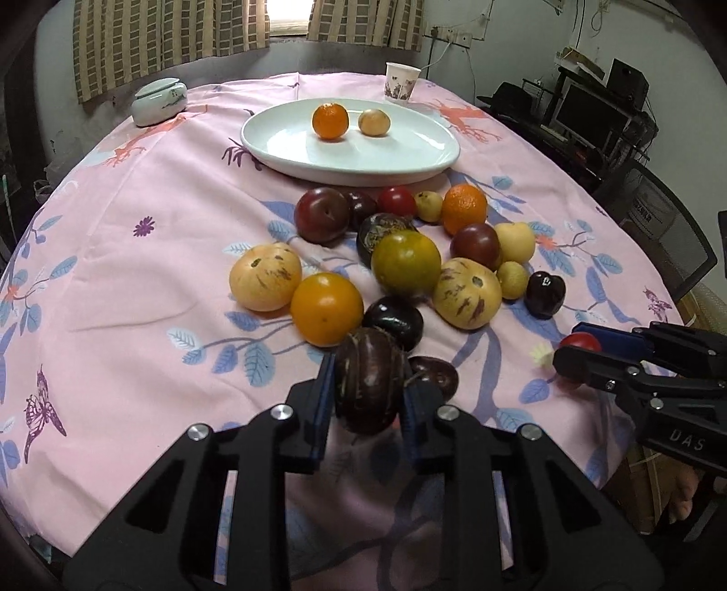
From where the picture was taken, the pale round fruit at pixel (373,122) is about 0.310 m away.
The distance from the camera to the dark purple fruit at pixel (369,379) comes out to 0.091 m.
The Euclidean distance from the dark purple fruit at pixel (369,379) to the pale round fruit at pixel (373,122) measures 0.326 m.
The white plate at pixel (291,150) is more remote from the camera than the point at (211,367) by 0.147 m.
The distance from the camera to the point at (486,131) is 0.421 m.
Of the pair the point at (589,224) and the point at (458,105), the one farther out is the point at (458,105).
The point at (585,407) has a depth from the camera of 0.114 m.
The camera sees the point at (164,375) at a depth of 0.124 m.
